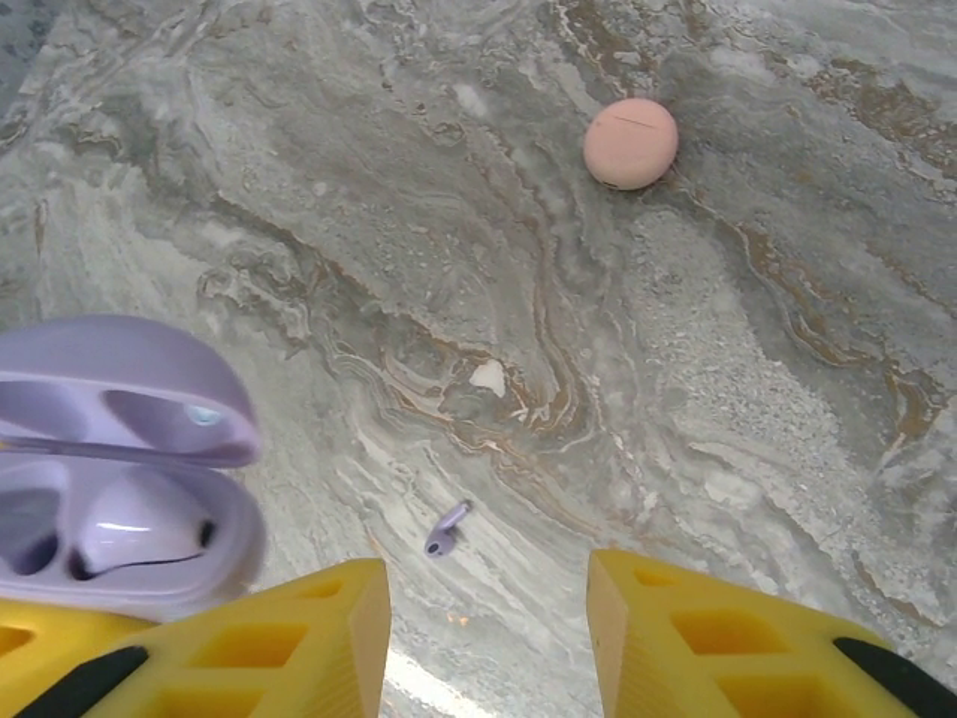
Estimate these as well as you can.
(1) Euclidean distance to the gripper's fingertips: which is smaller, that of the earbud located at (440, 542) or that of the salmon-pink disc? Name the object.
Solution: earbud
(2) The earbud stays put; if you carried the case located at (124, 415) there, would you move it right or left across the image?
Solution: right
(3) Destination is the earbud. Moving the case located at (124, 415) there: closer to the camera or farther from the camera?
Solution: farther
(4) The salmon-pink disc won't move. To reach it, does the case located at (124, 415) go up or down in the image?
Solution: up
